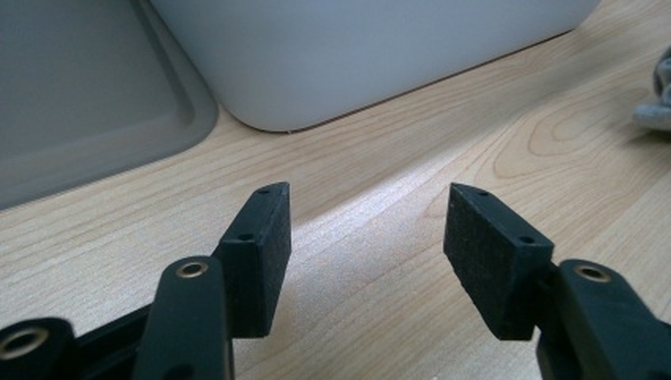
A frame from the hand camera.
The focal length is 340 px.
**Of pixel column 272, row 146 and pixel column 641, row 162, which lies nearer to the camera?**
pixel column 272, row 146

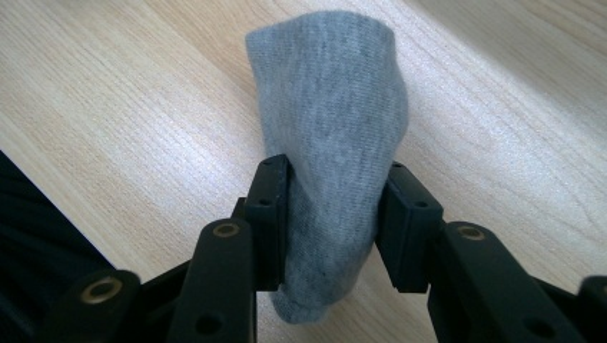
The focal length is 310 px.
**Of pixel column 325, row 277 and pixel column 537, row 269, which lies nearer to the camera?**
pixel column 325, row 277

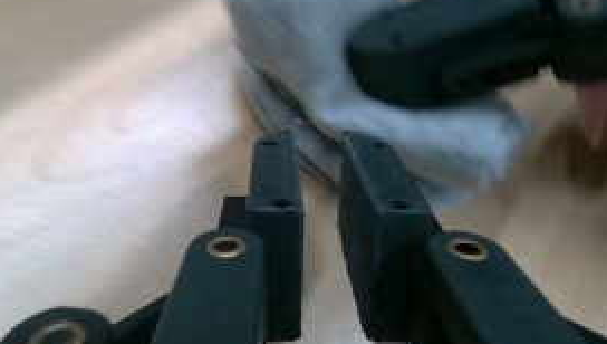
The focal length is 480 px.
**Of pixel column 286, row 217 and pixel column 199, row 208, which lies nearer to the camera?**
pixel column 286, row 217

